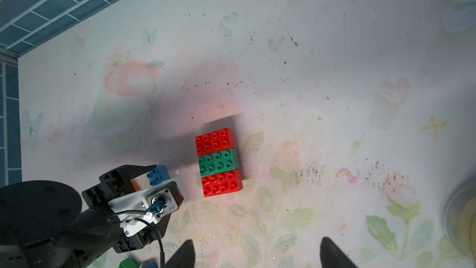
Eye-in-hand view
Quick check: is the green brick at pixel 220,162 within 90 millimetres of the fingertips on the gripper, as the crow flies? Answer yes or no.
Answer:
No.
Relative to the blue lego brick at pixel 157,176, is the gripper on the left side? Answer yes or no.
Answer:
No.
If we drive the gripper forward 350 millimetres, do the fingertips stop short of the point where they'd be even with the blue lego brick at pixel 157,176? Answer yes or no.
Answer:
No.
